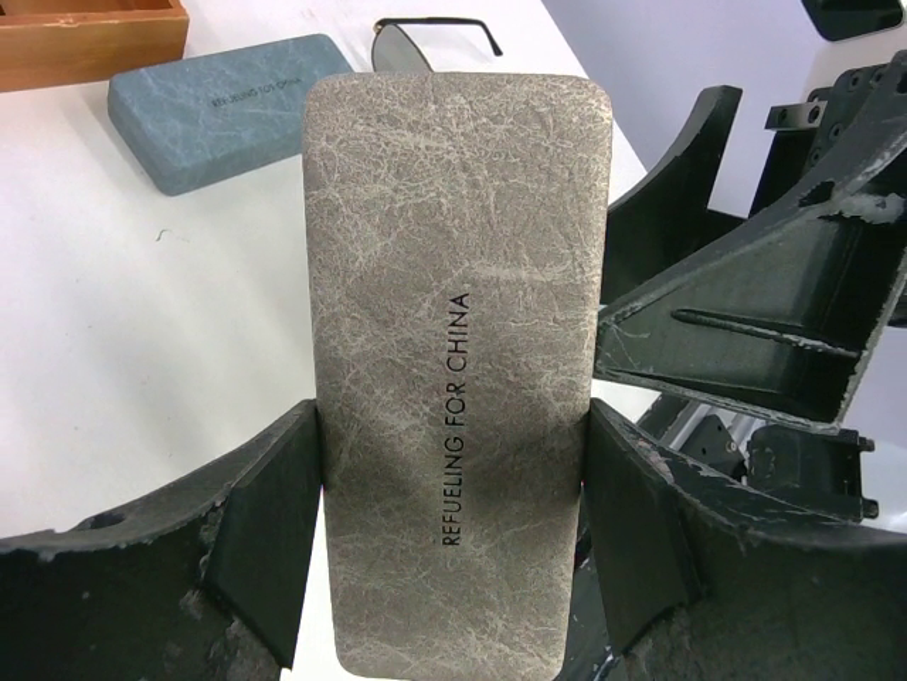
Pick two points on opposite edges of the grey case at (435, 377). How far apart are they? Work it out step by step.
Real size ≈ 6.1 cm
Endpoints: (316, 377), (590, 377)
Apparent size = 590 − 316 = 274 px
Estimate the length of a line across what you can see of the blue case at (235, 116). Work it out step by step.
Real size ≈ 7.3 cm
Endpoints: (221, 53), (248, 171)
Apparent size = √((248 − 221)² + (171 − 53)²) = 121 px
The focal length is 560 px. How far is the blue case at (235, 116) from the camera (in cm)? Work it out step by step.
Depth = focal length × real size ÷ apparent size = 560 × 7.3 ÷ 121 = 33.8 cm
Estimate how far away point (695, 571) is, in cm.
7.3
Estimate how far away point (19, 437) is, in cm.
26.5
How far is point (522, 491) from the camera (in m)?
0.129
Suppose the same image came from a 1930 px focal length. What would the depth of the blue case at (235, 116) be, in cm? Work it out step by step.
Depth = focal length × real size ÷ apparent size = 1930 × 7.3 ÷ 121 = 116.4 cm
